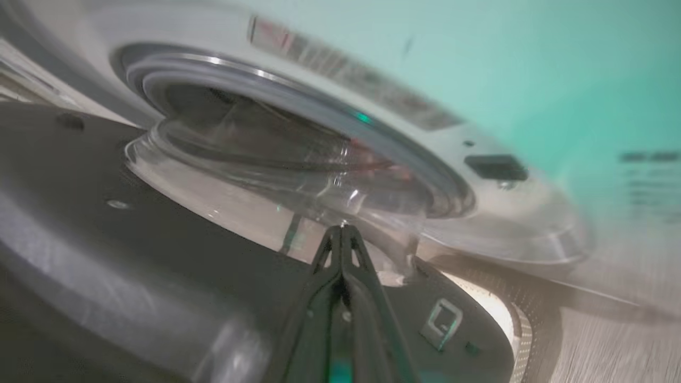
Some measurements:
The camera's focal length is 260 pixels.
[request] What depth would a depth sensor at the camera report for the spot at (590,306)? Use millimeters. Answer in a sentence.
[reply] Measured from the camera, the spot at (590,306) is 433 millimeters away.
[request] So is the spot at (578,330) further from the camera than 200 millimeters, would you say?
[reply] yes
[request] How far away does the spot at (629,349) sit from the point where this was shot? Use millimeters. Answer in a sentence.
[reply] The camera depth at the spot at (629,349) is 377 millimeters.
[request] Checking: how far is the spot at (538,338) from my camera right now? Use millimeters. Answer in a sentence.
[reply] Looking through the camera, the spot at (538,338) is about 472 millimeters away.
